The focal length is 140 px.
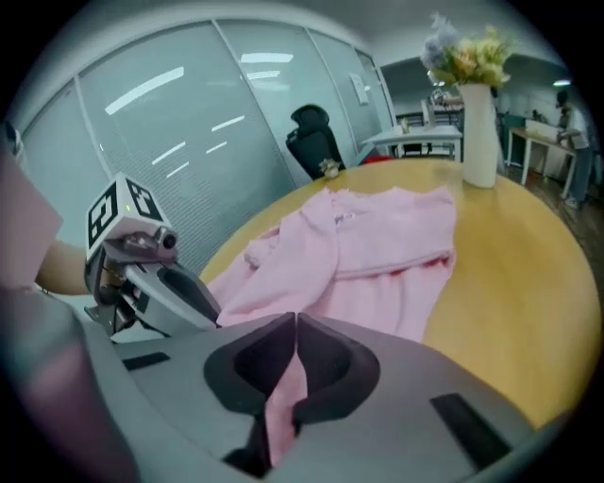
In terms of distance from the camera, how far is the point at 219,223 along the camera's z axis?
2.976 feet

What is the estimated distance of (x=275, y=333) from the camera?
8.0cm

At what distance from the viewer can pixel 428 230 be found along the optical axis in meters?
0.160

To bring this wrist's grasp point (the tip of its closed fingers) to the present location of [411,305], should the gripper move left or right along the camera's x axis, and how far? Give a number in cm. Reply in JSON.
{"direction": "right", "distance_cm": 12.0}

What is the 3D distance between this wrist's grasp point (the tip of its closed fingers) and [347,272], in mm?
105

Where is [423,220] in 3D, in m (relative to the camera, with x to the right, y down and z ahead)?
(0.196, -0.038, 0.181)

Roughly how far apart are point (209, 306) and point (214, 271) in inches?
11.54

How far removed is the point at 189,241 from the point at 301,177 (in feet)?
3.363

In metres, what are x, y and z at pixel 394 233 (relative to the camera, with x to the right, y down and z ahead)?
(0.144, -0.016, 0.190)

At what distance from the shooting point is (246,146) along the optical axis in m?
0.866

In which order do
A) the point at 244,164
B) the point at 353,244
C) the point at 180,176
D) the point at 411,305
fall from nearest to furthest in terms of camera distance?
1. the point at 411,305
2. the point at 353,244
3. the point at 180,176
4. the point at 244,164

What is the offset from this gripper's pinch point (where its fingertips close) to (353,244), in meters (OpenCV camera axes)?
(0.091, -0.052, 0.107)

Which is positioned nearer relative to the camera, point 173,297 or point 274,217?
point 173,297

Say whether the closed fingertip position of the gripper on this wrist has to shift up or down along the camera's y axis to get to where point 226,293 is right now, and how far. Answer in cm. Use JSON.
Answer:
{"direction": "down", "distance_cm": 4.1}

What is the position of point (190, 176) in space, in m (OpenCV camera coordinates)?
(-0.685, -0.425, 0.715)

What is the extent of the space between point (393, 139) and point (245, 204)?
57.28 inches

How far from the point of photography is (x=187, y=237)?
797mm

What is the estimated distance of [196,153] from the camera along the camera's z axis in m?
0.693

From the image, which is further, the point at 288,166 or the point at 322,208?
the point at 288,166

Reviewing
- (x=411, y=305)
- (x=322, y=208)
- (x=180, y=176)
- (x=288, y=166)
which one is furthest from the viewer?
(x=288, y=166)

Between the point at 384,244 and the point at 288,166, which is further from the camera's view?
the point at 288,166

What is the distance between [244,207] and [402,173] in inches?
37.78

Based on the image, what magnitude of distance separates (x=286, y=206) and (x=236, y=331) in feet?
1.743

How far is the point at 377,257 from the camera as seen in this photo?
0.571 feet

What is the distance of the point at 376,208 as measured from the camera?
0.266 meters

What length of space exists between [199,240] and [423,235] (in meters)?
1.094

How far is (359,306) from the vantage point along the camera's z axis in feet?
0.470
